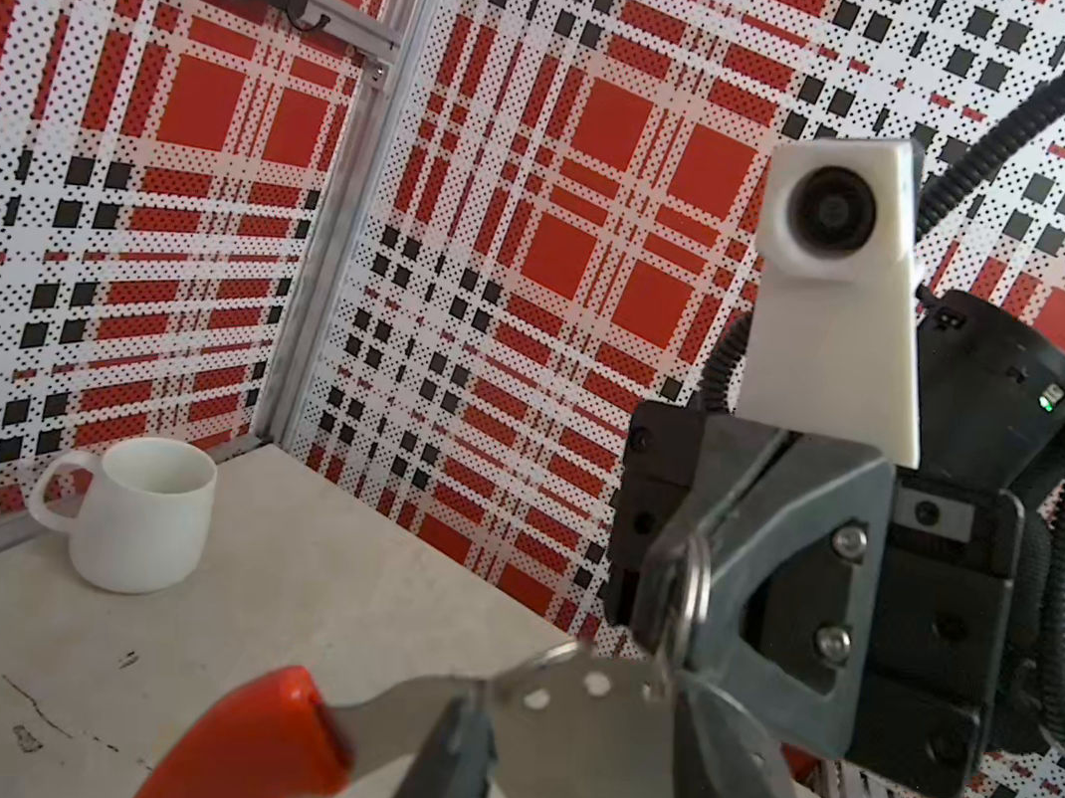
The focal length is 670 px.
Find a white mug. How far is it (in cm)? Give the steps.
Position in the image: (144, 518)
Edge pixels: (29, 497), (210, 526)
Span in the image = sqrt((210 - 29)^2 + (526 - 497)^2) = 183 px
Physical span: about 14.4 cm
Distance = focal length * physical span / span in the image = 670 * 14.4 / 183 = 52.7 cm
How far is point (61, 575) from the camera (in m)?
0.521
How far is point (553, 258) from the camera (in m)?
0.742
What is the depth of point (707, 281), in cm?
69.9
